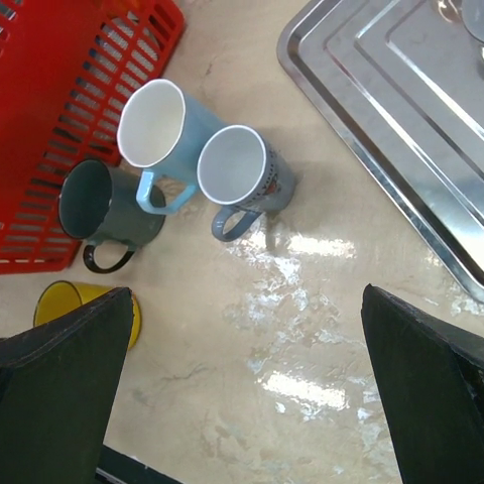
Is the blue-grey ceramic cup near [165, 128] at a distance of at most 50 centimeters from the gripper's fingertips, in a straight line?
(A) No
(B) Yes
(B)
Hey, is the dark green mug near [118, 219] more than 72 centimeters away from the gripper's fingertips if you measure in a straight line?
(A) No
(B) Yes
(A)
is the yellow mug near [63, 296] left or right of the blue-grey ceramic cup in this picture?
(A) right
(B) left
(B)
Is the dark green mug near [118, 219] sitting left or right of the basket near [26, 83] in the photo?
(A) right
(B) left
(A)
